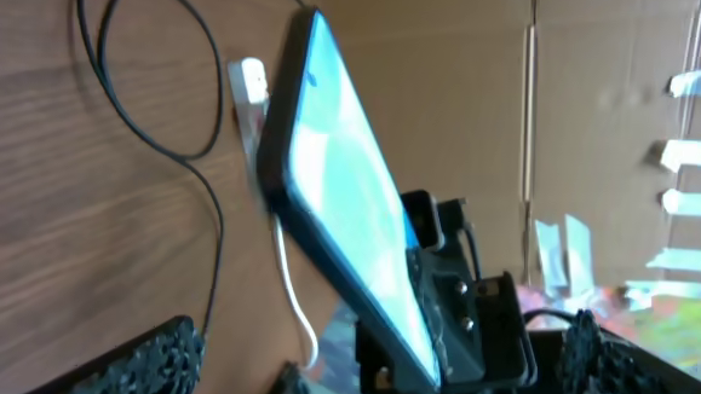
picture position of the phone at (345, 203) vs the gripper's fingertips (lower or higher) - higher
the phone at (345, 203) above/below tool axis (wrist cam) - up: 26 mm
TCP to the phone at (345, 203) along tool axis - 20 mm
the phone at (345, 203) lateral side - left
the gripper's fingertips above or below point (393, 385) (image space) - above
